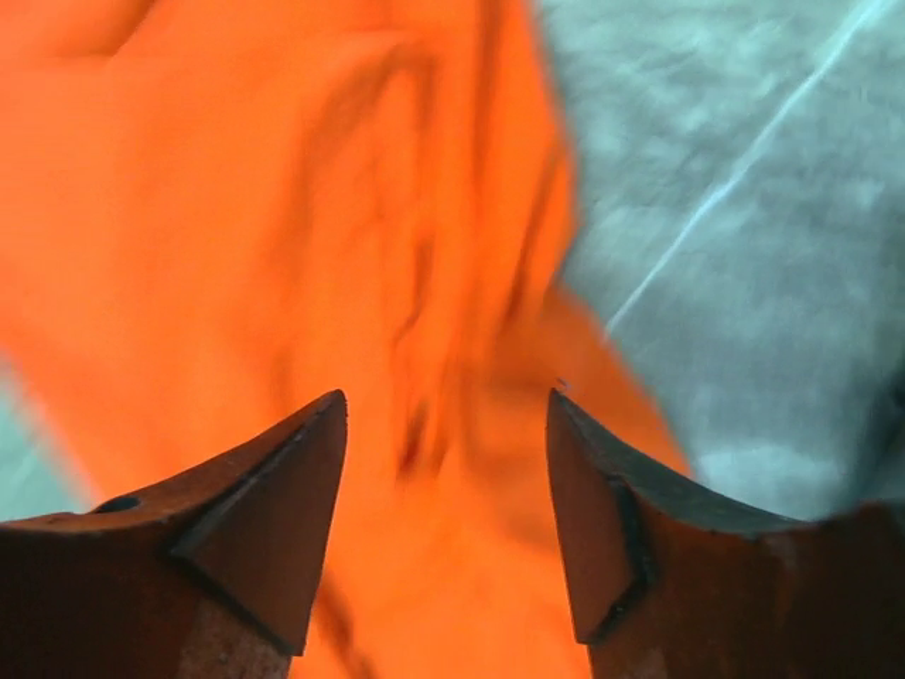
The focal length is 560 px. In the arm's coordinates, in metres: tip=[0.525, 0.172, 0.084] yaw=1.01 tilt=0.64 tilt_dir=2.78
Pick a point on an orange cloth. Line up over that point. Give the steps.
Orange cloth: at (272, 204)
Going straight down, the gripper lands at: (469, 357)
Gap right in the picture: about -0.065 m
Gap up in the picture: about 0.051 m
Picture right, in the arm's axes = (cos(yaw), sin(yaw)) = (cos(1.01), sin(1.01)) = (0.532, 0.847)
Picture up, in the arm's axes = (-sin(yaw), cos(yaw)) = (-0.847, 0.532)
Move = gap right * picture right + gap up * picture up = -0.065 * (0.532, 0.847) + 0.051 * (-0.847, 0.532) = (-0.078, -0.028) m
Target = tip + move = (0.525, 0.172) + (-0.078, -0.028) = (0.447, 0.144) m
Distance to move = sqrt((-0.078)^2 + (-0.028)^2) = 0.083 m
Lined up before the move (within 0.02 m)? 0.083 >= 0.02, so no
